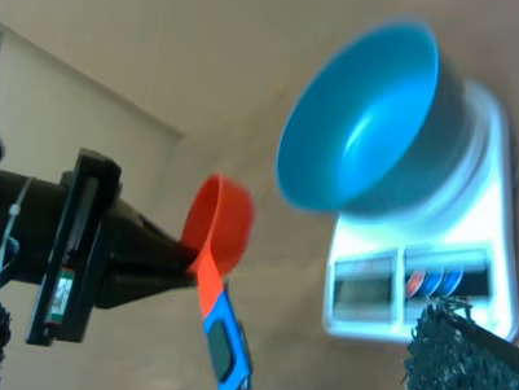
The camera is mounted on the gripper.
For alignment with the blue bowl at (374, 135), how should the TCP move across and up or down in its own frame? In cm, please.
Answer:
right: 15, down: 6
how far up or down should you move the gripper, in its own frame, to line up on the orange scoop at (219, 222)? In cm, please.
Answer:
down: 5
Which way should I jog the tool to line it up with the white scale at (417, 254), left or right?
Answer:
right
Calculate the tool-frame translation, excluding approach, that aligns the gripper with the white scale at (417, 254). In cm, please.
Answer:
right: 15, down: 12
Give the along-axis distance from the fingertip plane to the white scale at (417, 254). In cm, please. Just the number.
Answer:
19
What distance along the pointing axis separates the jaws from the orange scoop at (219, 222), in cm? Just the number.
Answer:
12
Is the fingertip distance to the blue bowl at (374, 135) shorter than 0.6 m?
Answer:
yes
